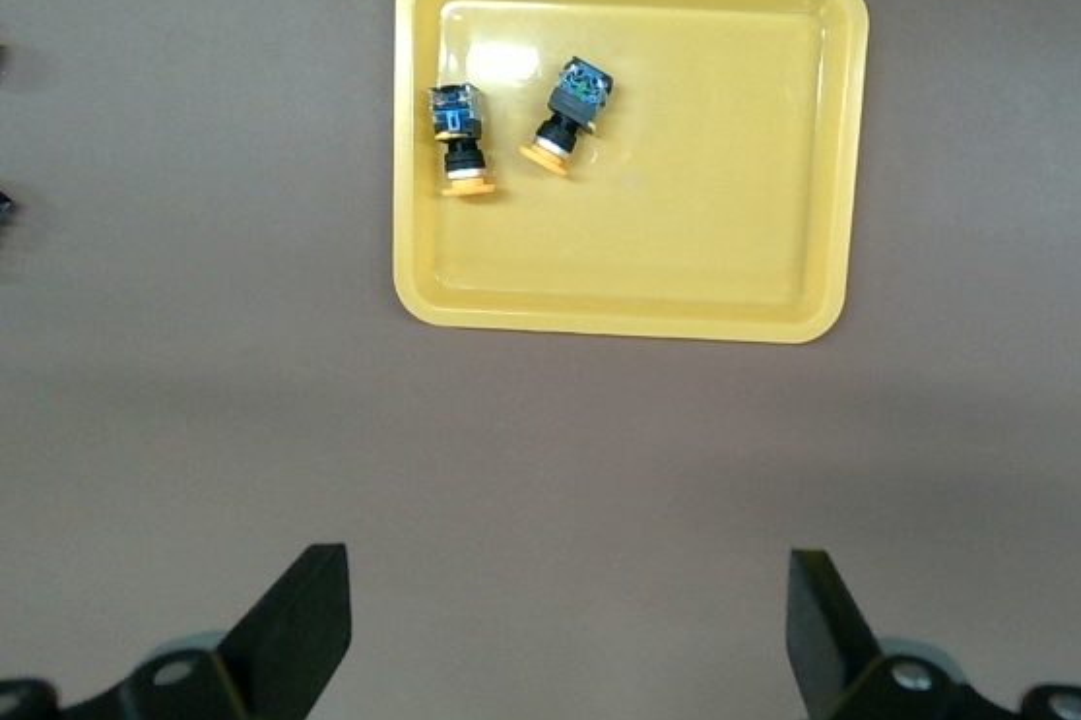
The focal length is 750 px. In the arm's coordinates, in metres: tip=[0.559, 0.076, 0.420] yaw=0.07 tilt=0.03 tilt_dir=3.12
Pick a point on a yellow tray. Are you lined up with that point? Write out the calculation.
Yellow tray: at (695, 220)
Where the gripper would land: (622, 309)
Gap right in the picture ≈ 0.057 m
Gap up in the picture ≈ 0.067 m
Picture right, in the arm's axes = (cos(yaw), sin(yaw)) = (cos(0.07), sin(0.07)) = (0.998, 0.070)
Picture up, in the arm's axes = (-sin(yaw), cos(yaw)) = (-0.070, 0.998)
Move = gap right * picture right + gap up * picture up = 0.057 * (0.998, 0.070) + 0.067 * (-0.070, 0.998) = (0.052, 0.071) m
Target = tip + move = (0.559, 0.076) + (0.052, 0.071) = (0.611, 0.147) m
Length of the move = sqrt(0.052^2 + 0.071^2) = 0.088 m
Lined up (within 0.02 m)? 0.088 >= 0.02, so no
